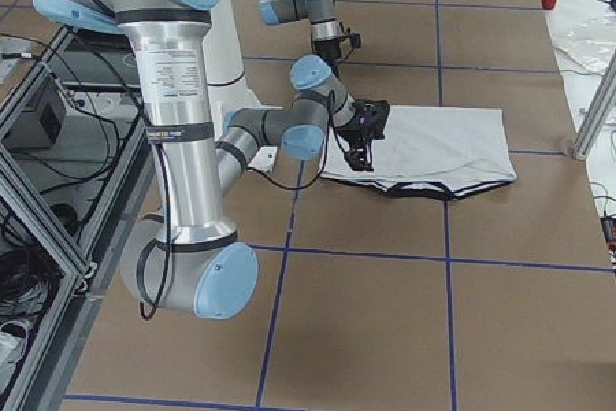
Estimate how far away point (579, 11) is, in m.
2.107
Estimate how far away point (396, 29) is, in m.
1.831
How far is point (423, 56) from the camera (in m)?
1.736
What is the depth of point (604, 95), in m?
1.266
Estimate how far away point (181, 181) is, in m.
0.686
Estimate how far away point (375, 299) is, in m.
1.172
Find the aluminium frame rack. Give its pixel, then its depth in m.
(29, 214), 1.797 m
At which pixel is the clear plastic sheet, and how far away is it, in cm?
(593, 37), 197.3 cm
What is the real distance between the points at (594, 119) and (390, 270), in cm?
67.9
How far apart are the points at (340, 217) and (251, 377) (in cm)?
47.6
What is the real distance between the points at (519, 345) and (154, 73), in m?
0.879
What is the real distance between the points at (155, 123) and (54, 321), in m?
1.640
